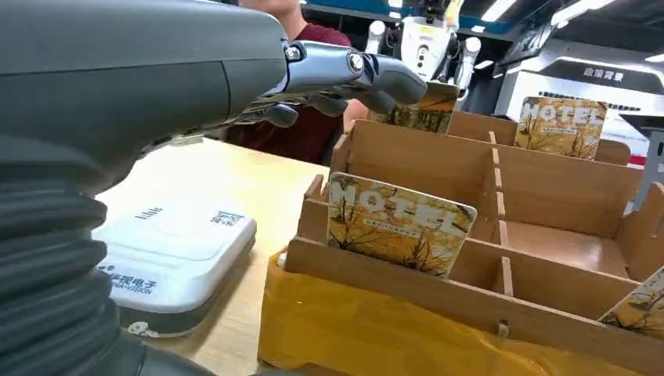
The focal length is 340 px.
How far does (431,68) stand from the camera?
173.6 cm

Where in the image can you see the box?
[438,309]

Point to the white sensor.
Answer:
[168,251]

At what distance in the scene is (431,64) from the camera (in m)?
1.731

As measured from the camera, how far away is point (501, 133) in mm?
250

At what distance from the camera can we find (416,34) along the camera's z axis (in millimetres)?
1711
